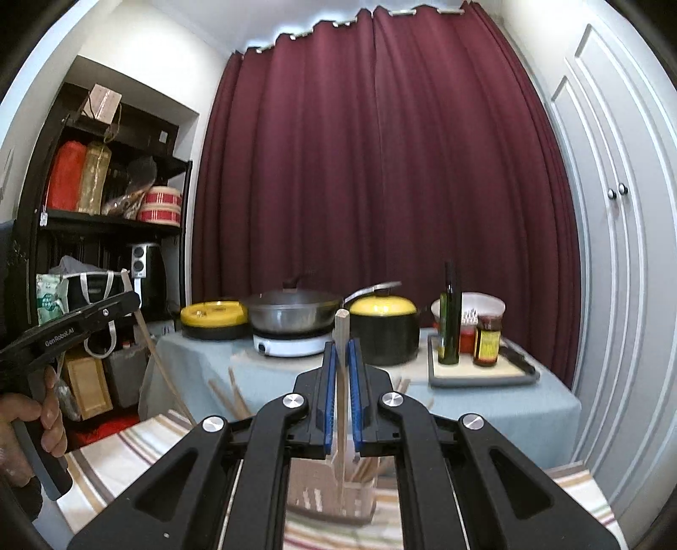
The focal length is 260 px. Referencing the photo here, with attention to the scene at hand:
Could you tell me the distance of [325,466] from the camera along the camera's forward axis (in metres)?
0.262

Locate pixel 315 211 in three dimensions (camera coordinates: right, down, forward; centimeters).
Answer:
(-11.3, -32.5, 110.8)

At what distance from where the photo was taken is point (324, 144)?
1.031m

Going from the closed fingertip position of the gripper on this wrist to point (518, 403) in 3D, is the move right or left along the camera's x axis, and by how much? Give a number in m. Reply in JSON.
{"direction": "right", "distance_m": 0.380}

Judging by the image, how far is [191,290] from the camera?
1.168 m

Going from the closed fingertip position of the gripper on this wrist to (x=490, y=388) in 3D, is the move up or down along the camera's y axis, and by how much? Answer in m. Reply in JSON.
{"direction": "down", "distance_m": 0.198}

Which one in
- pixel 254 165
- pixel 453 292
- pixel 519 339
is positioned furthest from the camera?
pixel 254 165

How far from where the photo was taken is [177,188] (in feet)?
3.566

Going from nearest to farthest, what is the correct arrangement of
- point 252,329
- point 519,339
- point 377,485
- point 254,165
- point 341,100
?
point 377,485
point 252,329
point 519,339
point 341,100
point 254,165

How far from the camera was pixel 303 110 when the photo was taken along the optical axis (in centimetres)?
109.5

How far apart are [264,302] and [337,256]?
460mm

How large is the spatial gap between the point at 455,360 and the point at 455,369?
34 millimetres

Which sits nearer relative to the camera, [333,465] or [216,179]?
[333,465]

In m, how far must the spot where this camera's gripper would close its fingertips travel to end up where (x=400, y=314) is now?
0.541

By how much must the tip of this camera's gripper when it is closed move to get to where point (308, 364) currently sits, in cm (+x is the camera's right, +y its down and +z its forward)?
(-9.4, 18.1, 56.6)

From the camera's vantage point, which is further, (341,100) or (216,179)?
(216,179)

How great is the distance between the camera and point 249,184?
1.184m

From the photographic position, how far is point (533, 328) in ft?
2.513

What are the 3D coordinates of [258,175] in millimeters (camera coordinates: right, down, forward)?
(-404, -537, 1143)

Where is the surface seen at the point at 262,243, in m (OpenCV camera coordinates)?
(-0.359, -0.191, 1.141)

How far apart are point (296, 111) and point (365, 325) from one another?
1129 mm

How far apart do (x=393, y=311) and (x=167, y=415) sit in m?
0.686

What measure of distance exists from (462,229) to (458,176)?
22.2cm

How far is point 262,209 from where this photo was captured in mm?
1135

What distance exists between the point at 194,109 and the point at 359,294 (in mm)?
1387

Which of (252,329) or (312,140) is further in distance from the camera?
(312,140)

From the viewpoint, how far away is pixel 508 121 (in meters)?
0.725
